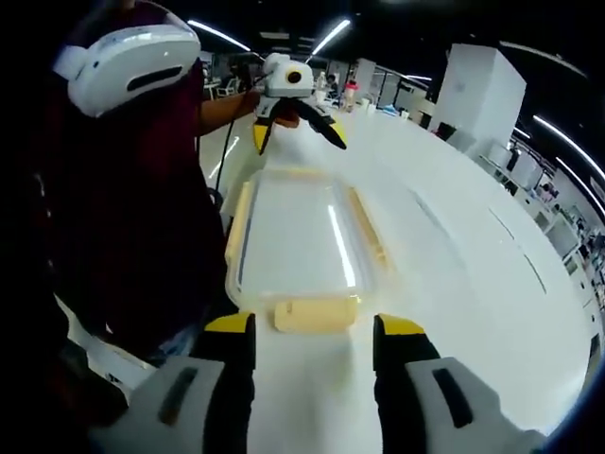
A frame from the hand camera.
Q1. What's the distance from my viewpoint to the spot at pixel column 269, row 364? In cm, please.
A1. 11.3 cm

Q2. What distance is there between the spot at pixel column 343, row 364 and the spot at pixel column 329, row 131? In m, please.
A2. 0.311 m

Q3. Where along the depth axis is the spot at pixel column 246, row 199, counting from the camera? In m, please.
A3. 0.240 m

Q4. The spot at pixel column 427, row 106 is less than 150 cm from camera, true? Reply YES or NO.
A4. NO

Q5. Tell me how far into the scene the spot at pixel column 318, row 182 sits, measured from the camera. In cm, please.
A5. 30.4 cm

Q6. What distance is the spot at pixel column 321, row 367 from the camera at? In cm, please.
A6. 11.7 cm

